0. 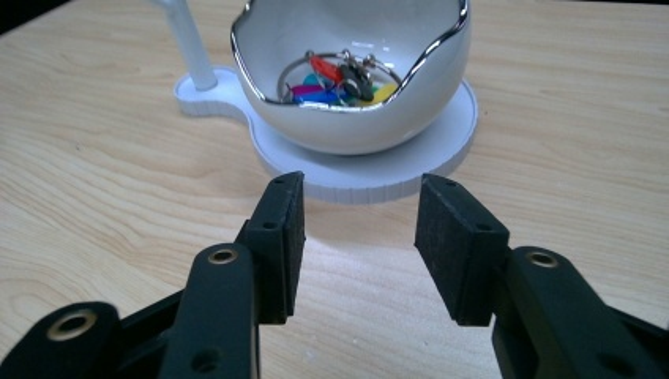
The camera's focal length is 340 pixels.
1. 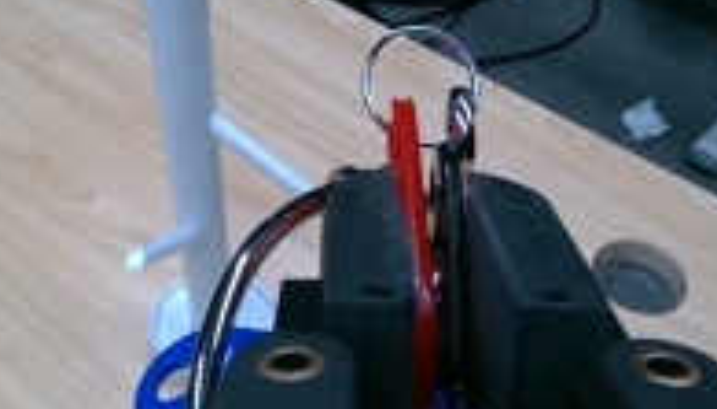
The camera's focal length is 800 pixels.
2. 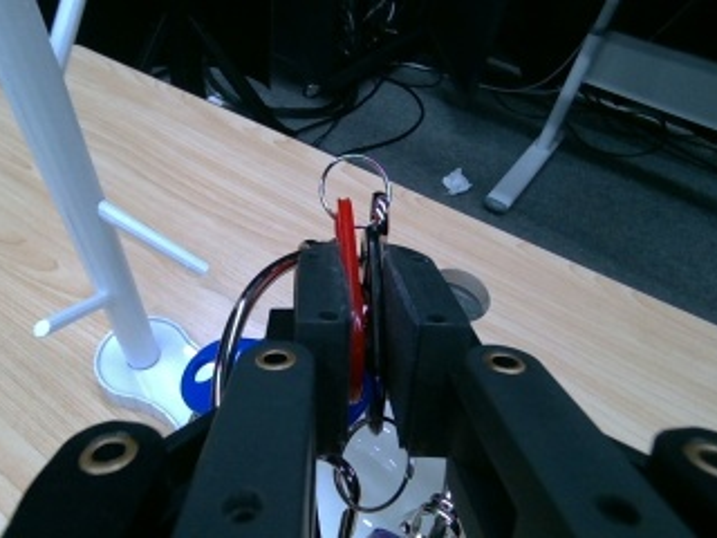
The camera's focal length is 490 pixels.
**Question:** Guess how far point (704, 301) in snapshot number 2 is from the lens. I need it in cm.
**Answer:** 123.3

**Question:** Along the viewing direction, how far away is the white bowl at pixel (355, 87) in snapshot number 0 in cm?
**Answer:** 22.2

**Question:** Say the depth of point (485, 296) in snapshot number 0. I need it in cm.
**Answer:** 7.8

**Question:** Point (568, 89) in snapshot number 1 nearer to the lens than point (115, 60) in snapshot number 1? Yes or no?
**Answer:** no

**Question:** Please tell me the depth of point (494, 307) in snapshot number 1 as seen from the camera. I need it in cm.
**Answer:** 8.6

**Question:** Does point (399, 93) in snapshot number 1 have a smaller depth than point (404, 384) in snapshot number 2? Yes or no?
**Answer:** no

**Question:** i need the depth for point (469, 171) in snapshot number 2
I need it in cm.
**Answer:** 147.9

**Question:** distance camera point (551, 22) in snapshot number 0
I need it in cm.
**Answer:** 33.0

